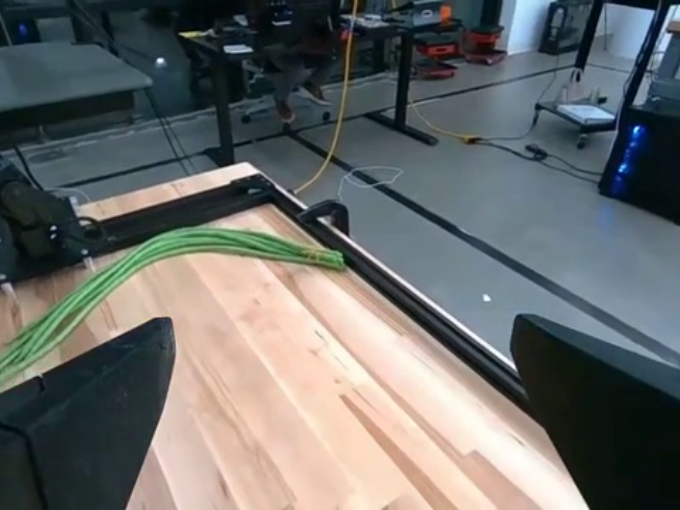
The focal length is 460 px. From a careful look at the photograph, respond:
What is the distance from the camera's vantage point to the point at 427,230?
2.398m

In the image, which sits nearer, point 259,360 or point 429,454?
point 429,454

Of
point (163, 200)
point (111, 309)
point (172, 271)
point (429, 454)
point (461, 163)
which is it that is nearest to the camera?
point (429, 454)

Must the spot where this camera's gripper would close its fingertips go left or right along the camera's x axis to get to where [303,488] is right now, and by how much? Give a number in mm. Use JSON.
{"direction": "left", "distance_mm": 34}

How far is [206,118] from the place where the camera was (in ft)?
12.093

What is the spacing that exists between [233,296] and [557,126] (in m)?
3.721

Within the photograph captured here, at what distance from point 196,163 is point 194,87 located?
3.070 feet

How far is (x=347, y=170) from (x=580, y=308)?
1570mm

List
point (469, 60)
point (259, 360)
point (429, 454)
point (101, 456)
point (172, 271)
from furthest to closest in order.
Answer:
point (469, 60) > point (172, 271) > point (259, 360) > point (429, 454) > point (101, 456)

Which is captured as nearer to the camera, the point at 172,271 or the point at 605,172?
the point at 172,271

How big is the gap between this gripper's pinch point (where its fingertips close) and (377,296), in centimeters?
48.9

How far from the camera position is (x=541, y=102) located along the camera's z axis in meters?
3.694

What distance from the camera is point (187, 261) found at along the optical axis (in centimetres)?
65.1

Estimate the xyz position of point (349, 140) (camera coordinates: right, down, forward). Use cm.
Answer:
(6.0, -83.8, 338.7)

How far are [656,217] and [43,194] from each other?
288.6cm

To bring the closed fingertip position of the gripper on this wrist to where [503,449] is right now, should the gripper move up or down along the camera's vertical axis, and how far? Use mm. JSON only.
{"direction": "down", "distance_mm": 158}

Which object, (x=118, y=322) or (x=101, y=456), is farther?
(x=118, y=322)

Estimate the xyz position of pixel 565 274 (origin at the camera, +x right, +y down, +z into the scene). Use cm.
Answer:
(101.1, 8.6, 213.4)

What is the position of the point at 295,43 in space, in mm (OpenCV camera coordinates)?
(-239, -1113, 2390)

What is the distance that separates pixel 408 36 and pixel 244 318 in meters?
2.710

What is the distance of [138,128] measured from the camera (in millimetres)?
3473

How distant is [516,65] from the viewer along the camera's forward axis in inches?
205.98

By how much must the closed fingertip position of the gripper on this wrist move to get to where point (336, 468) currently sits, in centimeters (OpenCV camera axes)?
(-0.6, 16.9, 29.3)

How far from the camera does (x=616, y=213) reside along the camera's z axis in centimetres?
260.1

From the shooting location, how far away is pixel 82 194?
261.6cm

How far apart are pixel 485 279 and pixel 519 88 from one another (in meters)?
3.117

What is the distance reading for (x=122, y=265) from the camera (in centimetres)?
62.2
